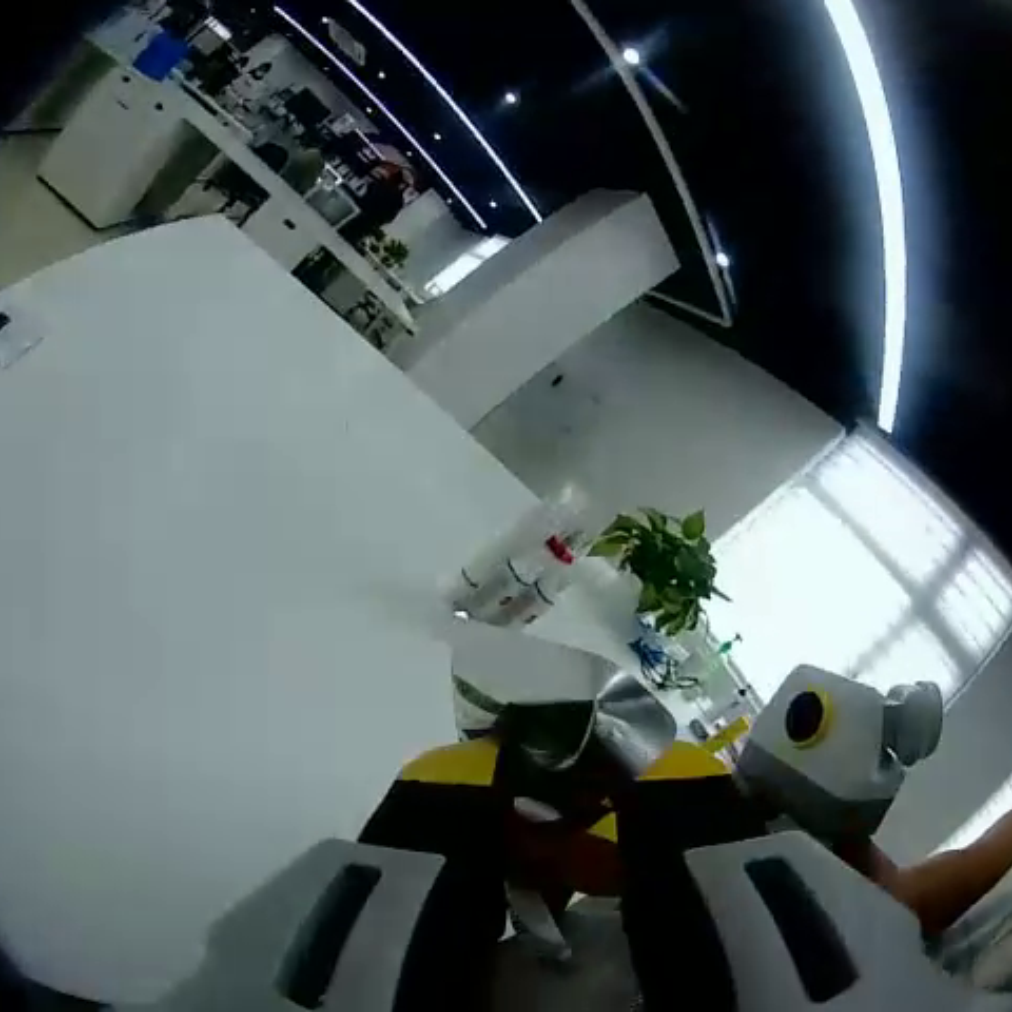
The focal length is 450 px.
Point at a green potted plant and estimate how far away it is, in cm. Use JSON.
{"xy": [667, 549], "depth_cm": 116.9}
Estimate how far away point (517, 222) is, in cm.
458.6
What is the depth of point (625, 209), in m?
2.354
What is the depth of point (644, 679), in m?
1.020
